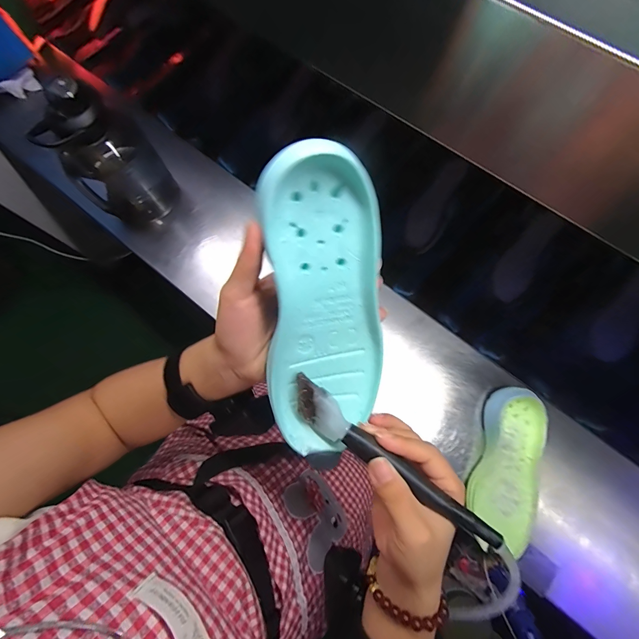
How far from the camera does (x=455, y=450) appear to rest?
1.627ft

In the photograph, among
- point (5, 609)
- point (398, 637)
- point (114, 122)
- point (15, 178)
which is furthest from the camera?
point (15, 178)

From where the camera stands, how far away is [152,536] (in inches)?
9.83

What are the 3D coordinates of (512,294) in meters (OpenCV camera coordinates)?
(0.359, -0.046, 0.595)

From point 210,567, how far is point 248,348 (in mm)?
215

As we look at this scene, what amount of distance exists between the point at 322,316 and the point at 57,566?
0.219 meters

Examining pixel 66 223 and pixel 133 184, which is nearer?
pixel 133 184

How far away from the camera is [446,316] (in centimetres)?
60.9

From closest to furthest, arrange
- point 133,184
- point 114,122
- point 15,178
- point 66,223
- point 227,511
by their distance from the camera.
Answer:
point 227,511 < point 114,122 < point 133,184 < point 15,178 < point 66,223

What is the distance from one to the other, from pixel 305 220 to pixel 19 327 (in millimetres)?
2131

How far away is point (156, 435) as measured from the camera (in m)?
0.317

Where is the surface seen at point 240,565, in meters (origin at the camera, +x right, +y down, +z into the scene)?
(-0.075, 0.231, 0.300)

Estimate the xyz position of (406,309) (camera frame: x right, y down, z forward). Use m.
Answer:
(0.151, -0.017, 0.552)

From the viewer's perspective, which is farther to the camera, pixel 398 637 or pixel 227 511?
pixel 227 511

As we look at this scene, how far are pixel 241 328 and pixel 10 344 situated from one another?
7.038ft

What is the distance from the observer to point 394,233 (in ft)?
2.114

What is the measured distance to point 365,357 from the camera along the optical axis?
0.802ft

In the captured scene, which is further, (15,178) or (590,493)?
(15,178)

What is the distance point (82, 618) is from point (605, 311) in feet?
2.571

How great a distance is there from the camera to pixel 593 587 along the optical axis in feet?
1.465

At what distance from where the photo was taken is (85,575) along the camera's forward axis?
19.3cm

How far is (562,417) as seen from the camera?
1.682 feet

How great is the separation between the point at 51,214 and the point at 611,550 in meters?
1.610
